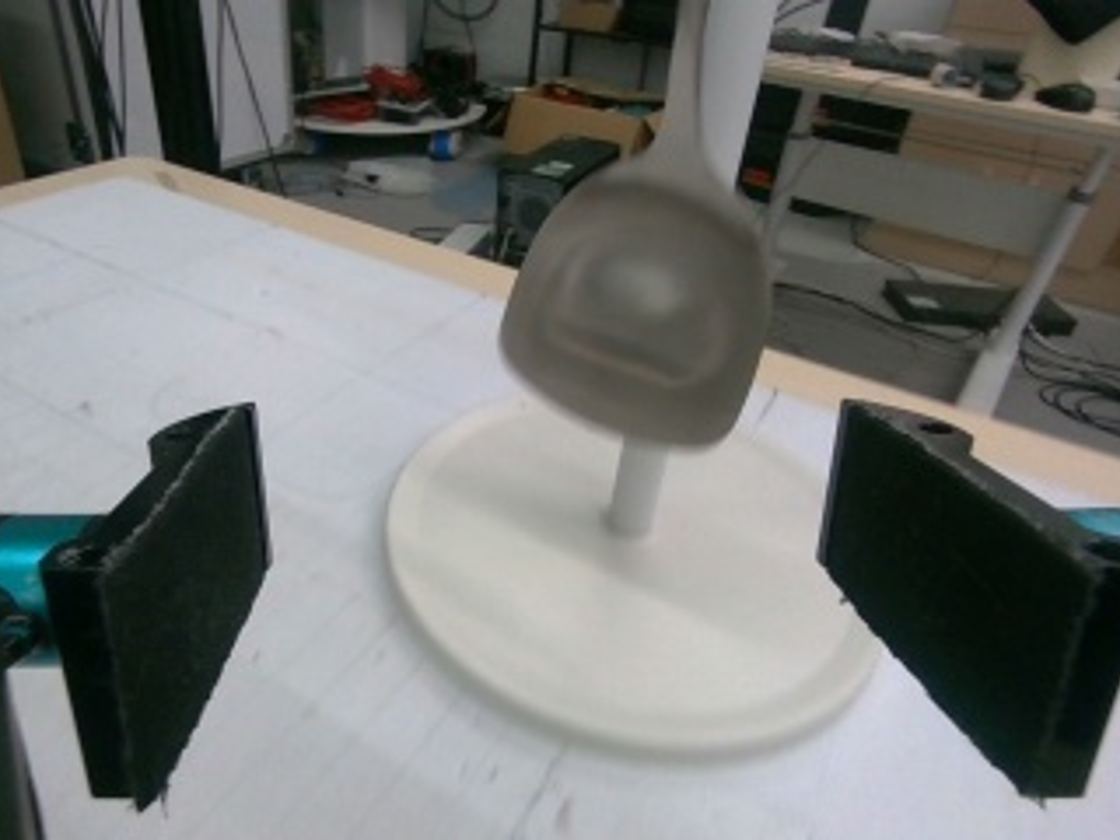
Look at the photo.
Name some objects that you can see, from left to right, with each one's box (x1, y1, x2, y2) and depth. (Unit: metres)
white round stand: [388, 399, 878, 752], 0.280 m
cardboard box: [504, 80, 662, 158], 2.702 m

